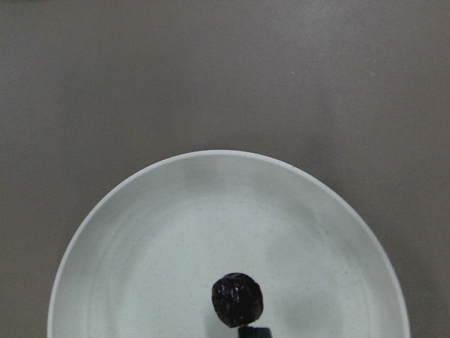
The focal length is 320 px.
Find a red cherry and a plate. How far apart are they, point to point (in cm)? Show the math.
Red cherry: pixel (238, 299), depth ≈ 16.0 cm
Plate: pixel (140, 232), depth ≈ 20.8 cm
Gap across the image ≈ 6.5 cm
Depth gap = 20.8 − 16.0 = 4.8 cm
Total distance = √(gap across the image² + depth gap²) = √(6.5² + 4.8²) = 8.1 cm
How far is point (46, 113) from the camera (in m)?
0.242
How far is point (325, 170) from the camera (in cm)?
21.1
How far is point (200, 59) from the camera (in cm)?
23.4
